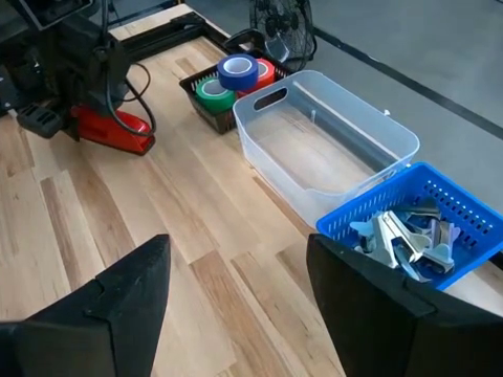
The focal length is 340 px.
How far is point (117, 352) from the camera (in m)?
0.06
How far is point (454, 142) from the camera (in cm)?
158.8
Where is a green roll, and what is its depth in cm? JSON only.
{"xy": [216, 97], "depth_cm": 50.9}
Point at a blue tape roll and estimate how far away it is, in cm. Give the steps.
Position in the image: (239, 66)
Edge pixels: (218, 72), (257, 72)
Size in pixels = 257 - 218 = 39 px
Actual size ~ 5.8 cm
Depth = focal length * actual size / size in pixels = 340 * 5.8 / 39 = 50.6 cm
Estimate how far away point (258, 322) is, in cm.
34.7
